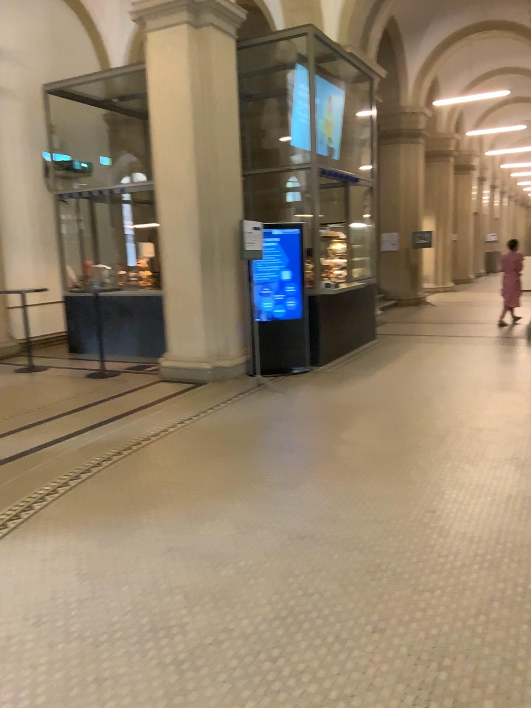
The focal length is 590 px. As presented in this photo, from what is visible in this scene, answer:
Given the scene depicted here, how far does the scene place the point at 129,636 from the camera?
7.64 ft

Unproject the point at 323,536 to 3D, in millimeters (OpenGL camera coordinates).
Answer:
(298, -966, -3082)

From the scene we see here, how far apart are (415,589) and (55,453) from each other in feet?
9.66

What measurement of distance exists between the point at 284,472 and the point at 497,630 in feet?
6.17

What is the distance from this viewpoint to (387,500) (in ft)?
11.4

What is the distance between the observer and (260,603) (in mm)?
2514

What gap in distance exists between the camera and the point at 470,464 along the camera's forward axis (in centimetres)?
395

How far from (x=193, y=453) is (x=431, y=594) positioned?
228 cm

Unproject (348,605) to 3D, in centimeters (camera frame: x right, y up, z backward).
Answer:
(34, -107, -247)

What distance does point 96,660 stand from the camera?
2.19 metres

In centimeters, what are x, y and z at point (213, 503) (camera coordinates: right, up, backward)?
(-32, -91, -353)

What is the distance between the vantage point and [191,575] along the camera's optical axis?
2.75 meters

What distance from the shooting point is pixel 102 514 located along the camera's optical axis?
3.43 meters

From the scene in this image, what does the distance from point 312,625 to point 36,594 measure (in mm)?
1251

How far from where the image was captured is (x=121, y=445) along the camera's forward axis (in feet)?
15.2

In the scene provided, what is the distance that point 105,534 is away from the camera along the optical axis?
3.19 m
